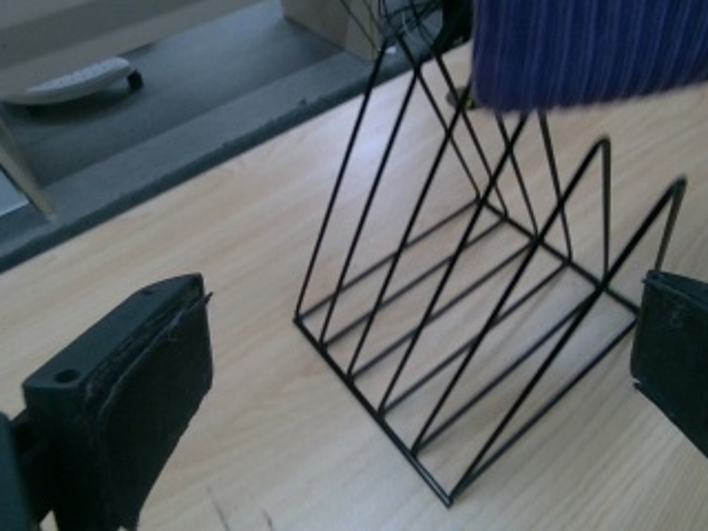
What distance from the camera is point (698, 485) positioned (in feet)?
0.848

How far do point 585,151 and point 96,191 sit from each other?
4.292 ft

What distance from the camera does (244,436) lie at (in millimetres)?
298

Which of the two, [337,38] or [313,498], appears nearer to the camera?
[313,498]

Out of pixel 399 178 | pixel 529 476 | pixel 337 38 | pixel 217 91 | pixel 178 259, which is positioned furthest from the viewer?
pixel 337 38

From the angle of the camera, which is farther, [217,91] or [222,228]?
[217,91]

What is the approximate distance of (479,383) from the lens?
307 millimetres

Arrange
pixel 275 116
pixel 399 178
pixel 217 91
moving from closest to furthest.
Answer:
1. pixel 399 178
2. pixel 275 116
3. pixel 217 91

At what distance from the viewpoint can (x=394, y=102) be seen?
20.19 inches

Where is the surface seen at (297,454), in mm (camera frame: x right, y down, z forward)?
(-34, 113, 289)

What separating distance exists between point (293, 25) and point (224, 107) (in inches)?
22.68

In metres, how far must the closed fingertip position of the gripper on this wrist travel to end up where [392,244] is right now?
0.275

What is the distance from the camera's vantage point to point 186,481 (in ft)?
0.932

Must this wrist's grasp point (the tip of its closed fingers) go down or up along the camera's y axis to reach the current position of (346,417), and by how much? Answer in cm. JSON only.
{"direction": "down", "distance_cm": 8.7}

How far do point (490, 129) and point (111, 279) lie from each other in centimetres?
37.1

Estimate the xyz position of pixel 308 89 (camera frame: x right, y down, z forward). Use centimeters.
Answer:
(-14.9, -58.3, 159.6)

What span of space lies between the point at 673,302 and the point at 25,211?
1.491m

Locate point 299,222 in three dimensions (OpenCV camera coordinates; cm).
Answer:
(-4.6, -3.7, 41.1)

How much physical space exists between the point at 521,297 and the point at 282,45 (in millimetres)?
1729

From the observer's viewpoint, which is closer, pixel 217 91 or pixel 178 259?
pixel 178 259

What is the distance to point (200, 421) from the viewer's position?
30.6 centimetres

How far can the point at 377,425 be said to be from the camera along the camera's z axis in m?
0.295

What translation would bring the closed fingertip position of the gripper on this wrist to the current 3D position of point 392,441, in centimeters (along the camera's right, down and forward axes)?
(1.0, 9.8, 17.4)

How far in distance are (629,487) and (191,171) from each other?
1332 millimetres

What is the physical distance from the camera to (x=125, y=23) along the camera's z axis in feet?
3.892

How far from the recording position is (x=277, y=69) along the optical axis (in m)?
1.689

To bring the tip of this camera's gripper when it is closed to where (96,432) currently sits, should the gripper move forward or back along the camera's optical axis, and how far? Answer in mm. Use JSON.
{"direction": "back", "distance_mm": 54}
